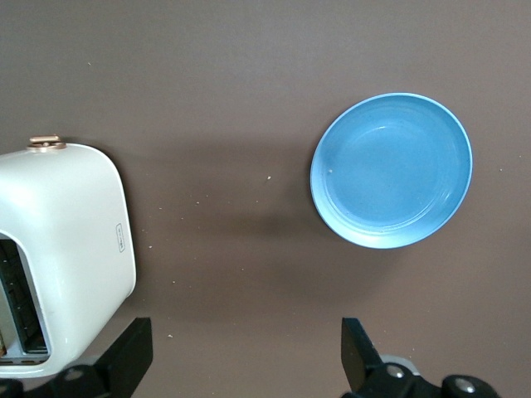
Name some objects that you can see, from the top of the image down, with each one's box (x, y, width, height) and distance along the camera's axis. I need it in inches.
1. blue plate: [310, 93, 162, 156], 16.3 in
2. white toaster: [0, 136, 135, 242], 12.2 in

